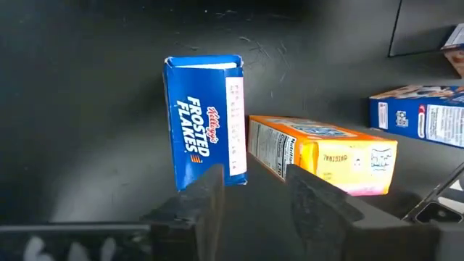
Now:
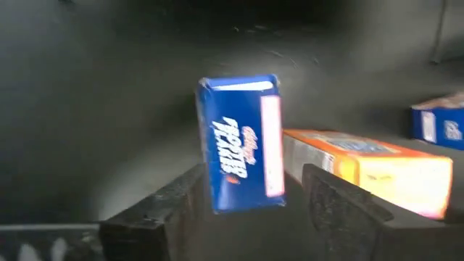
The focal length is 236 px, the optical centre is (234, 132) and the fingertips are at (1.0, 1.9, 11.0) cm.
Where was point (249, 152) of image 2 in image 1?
[211, 131]
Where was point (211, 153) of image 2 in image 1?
[174, 132]
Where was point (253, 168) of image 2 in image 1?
[215, 147]
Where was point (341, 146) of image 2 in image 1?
[303, 130]
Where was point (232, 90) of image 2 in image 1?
[194, 68]
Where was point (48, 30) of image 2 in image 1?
out of view
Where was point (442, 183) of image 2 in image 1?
[389, 162]
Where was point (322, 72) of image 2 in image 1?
[291, 60]
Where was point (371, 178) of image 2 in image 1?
[328, 158]
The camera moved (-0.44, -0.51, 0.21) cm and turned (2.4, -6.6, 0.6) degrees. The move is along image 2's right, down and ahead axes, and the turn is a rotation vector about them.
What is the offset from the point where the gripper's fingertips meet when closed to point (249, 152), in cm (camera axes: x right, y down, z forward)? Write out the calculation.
In image 1: (211, 131)
Lens distortion: small, but there's too little parallax to triangulate reliably
Estimated depth ~ 11.6 cm
Right of the camera = (x - centre x) * depth / focal length = (249 - 234) * 11.6 / 236 = 0.7 cm
Down from the camera = (y - centre y) * depth / focal length = (152 - 132) * 11.6 / 236 = 1.0 cm
From the fingertips = (right, down, depth) - fingertips = (0.7, 1.0, 11.6) - (1.0, 1.9, 11.0) = (-0.3, -0.9, 0.6) cm
Between the fingers? maybe
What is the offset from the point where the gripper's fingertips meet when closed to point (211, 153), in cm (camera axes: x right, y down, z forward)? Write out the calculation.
In image 1: (174, 132)
Lens distortion: small
With the camera's turn undone = (174, 132) rotated by (-2.4, 6.6, -0.6) degrees = (202, 142)
Parallax in y = 142 - 153 = -11 px
Pixels from centre = 142 - 132 = 10 px
Depth = (focal length * move down - pixels from centre * move ahead) / parallax = (236 * (-0.51) - 10 * 0.21) / (-11) = (-120.36 - 2.1) / (-11) = -122.46 / (-11) = 11.1 cm
Right of the camera = (x - centre x) * depth / focal length = (211 - 234) * 11.1 / 236 = -1.1 cm
Down from the camera = (y - centre y) * depth / focal length = (153 - 132) * 11.1 / 236 = 1.0 cm
From the fingertips = (right, down, depth) - fingertips = (-1.1, 1.0, 11.1) - (1.0, 1.9, 11.0) = (-2.1, -0.9, 0.1) cm
Between the fingers? maybe
